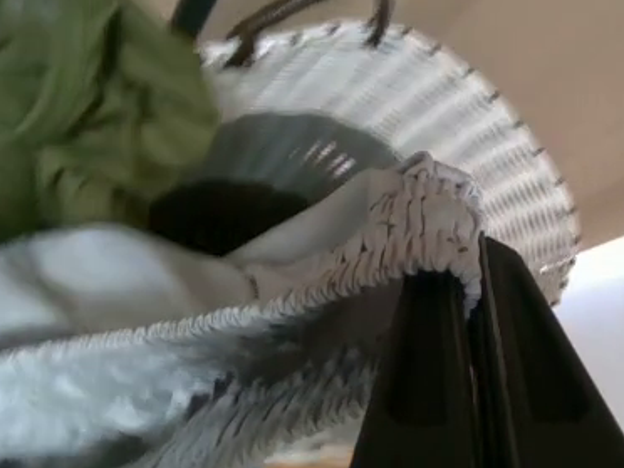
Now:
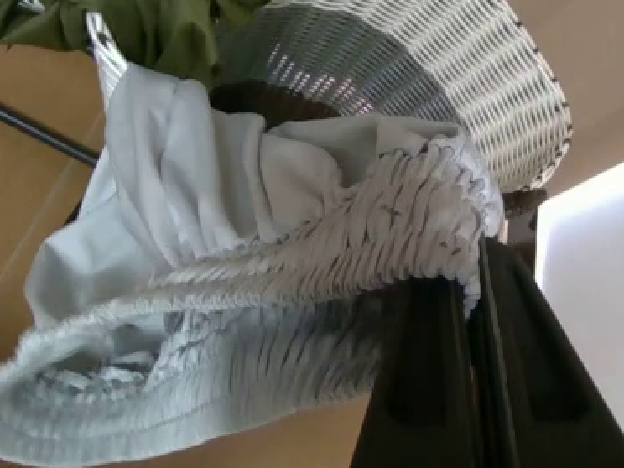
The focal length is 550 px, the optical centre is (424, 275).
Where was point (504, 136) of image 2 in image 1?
hidden
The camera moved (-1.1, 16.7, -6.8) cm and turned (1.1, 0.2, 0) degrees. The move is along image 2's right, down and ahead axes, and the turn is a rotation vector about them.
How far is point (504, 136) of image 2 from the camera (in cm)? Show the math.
Match in image 1: hidden, so can't triangulate
Depth ≈ 68.2 cm
